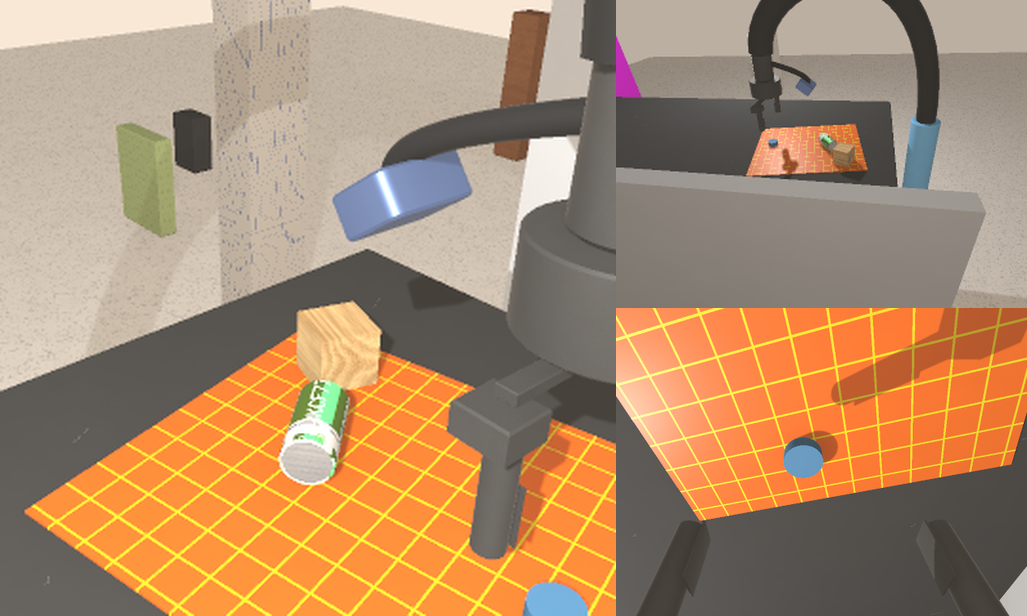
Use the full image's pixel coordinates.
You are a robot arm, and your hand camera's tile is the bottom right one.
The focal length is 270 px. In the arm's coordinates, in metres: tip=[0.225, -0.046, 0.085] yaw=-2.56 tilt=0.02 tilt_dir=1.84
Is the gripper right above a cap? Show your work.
Cap: at (802, 457)
Going straight down, the gripper lands at: (808, 454)
Error right in the picture ~ -0.004 m
Error up in the picture ~ -0.002 m
Picture right, in the arm's axes = (cos(yaw), sin(yaw)) = (cos(-2.56), sin(-2.56)) = (-0.836, -0.549)
Picture up, in the arm's axes = (-sin(yaw), cos(yaw)) = (0.549, -0.836)
Move = error right * picture right + error up * picture up = -0.004 * (-0.836, -0.549) + (-0.002) * (0.549, -0.836) = (0.002, 0.004) m
Target = tip + move = (0.225, -0.046) + (0.002, 0.004) = (0.227, -0.042) m
Distance to move = sqrt(0.002**2 + 0.004**2) = 0.004 m
Lined up (within 0.02 m)? 0.004 < 0.02, so yes
